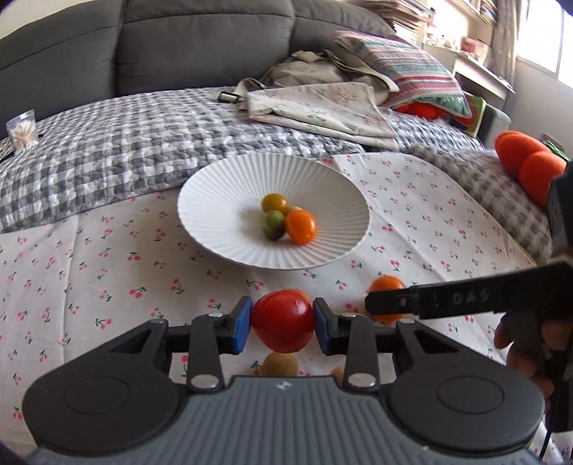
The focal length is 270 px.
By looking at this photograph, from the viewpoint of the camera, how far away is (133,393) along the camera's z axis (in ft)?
0.17

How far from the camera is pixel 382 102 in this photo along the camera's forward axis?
1.951 ft

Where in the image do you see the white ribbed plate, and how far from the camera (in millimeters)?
(222,186), 327 millimeters

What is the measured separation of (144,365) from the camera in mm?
62

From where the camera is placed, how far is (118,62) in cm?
58.1

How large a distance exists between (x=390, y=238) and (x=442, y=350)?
0.890 feet

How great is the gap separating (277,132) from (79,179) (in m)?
0.33

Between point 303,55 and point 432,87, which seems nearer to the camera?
point 432,87

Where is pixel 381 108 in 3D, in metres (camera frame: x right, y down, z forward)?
(0.248, -0.329, 0.577)

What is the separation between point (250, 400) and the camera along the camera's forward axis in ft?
0.18

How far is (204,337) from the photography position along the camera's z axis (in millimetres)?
82

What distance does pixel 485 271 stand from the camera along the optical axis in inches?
11.22

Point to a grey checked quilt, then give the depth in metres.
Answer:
[107, 150], 0.320 metres

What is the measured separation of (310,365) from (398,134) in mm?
528

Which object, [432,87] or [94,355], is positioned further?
[432,87]

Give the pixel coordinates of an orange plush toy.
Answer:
(526, 161)

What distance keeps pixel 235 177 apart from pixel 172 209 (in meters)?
0.09

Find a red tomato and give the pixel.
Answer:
[283,321]

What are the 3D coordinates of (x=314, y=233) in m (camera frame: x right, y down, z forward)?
(0.032, -0.008, 0.274)

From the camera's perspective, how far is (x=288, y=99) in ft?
1.82

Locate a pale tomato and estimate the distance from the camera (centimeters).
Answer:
(280, 363), 17.7 centimeters

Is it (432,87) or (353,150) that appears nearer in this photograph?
(353,150)
